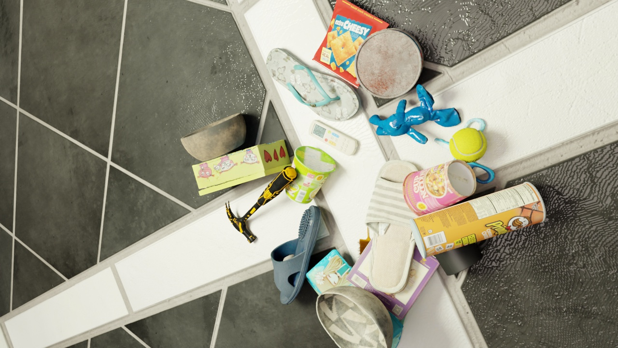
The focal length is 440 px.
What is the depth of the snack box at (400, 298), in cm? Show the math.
Edges: (363, 250), (422, 290)
Physical size ≈ 14.9 cm
Size in the image = √((422 − 363)² + (290 − 250)²) = 71 px
Distance = focal length × physical size / size in the image = 440 × 14.9 / 71 = 92.3 cm
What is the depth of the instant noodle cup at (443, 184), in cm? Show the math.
Edges: (403, 198), (475, 174)
Physical size ≈ 14.0 cm
Size in the image = √((475 − 403)² + (198 − 174)²) = 76 px
Distance = focal length × physical size / size in the image = 440 × 14.0 / 76 = 81.1 cm
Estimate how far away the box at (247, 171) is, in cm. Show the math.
Edges: (195, 180), (288, 152)
Physical size ≈ 23.7 cm
Size in the image = √((288 − 195)² + (180 − 152)²) = 97 px
Distance = focal length × physical size / size in the image = 440 × 23.7 / 97 = 107.5 cm
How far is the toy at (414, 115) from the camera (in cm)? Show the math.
Edges: (369, 119), (460, 121)
Physical size ≈ 18.0 cm
Size in the image = √((460 − 369)² + (121 − 119)²) = 91 px
Distance = focal length × physical size / size in the image = 440 × 18.0 / 91 = 87.0 cm
